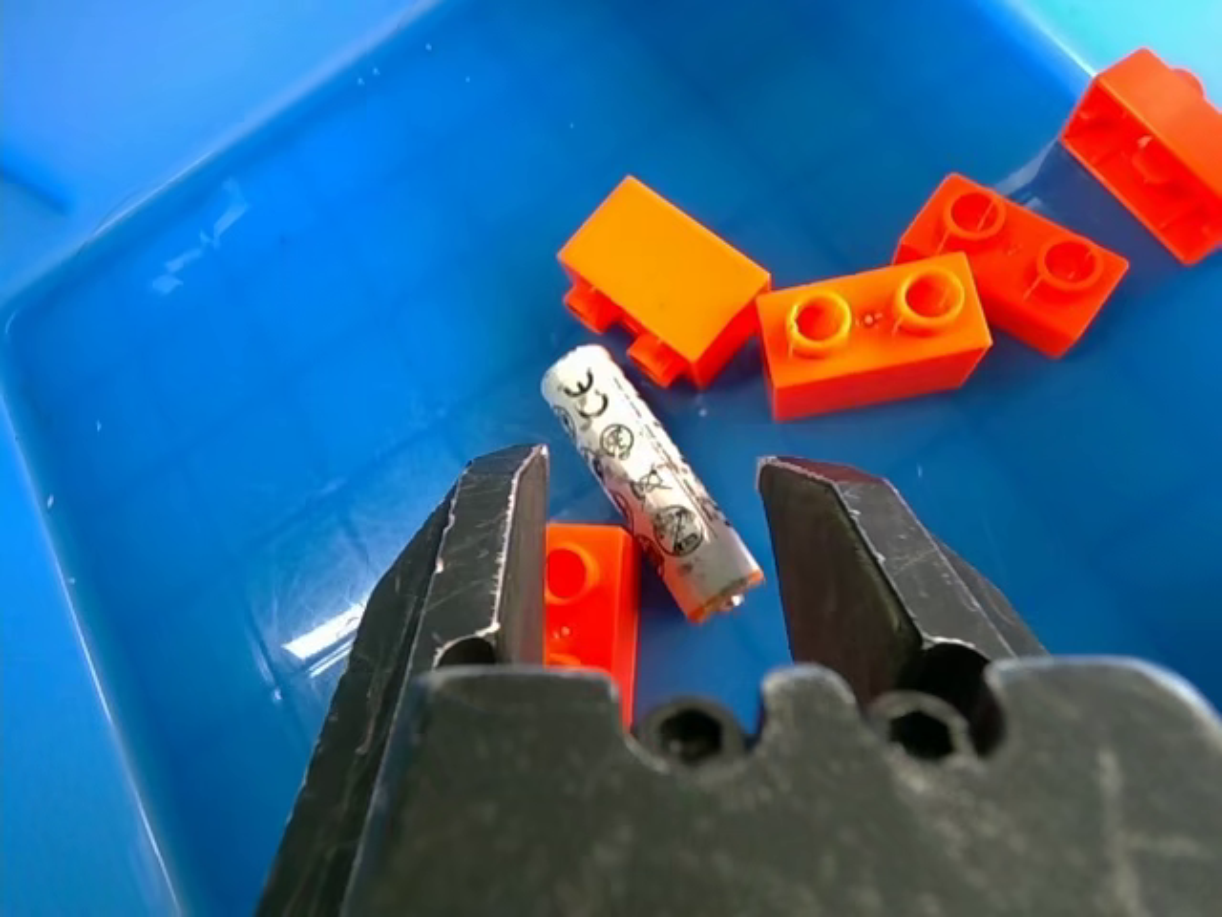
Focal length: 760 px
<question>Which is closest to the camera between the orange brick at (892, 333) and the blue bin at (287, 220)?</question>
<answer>I'd say the orange brick.</answer>
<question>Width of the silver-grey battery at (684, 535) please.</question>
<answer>The silver-grey battery at (684, 535): about 1.4 centimetres.</answer>
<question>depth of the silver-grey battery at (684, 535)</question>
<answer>Close to 11.8 centimetres.</answer>
